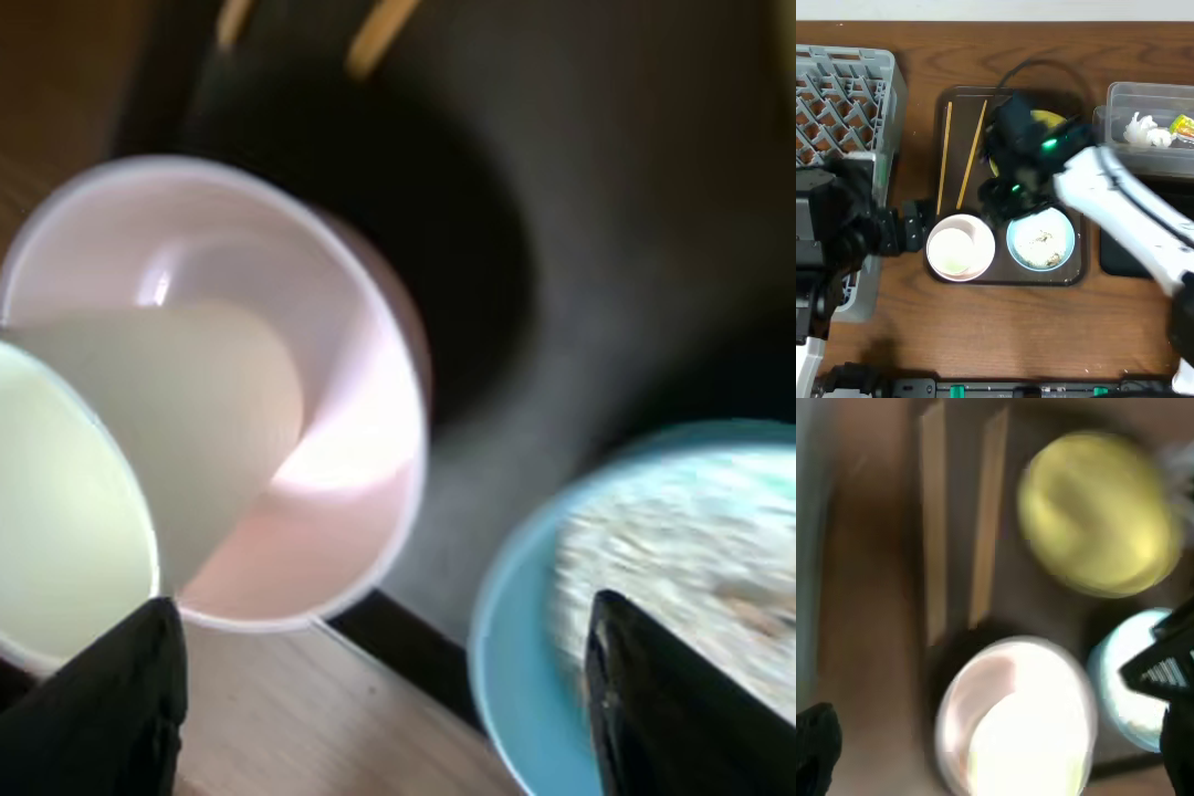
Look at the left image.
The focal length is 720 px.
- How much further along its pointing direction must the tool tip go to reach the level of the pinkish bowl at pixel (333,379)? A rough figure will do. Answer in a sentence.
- The along-axis distance from the fingertips to the pinkish bowl at pixel (333,379) works out to 116 mm.
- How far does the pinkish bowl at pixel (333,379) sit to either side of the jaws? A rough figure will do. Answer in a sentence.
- The sideways correction needed to align the end effector with the pinkish bowl at pixel (333,379) is 12 mm left.
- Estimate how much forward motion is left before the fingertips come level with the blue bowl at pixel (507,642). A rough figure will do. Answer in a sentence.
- Measured along the approach axis, the fingertips are short of the blue bowl at pixel (507,642) by 68 mm.
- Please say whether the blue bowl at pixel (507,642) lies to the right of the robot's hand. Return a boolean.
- True
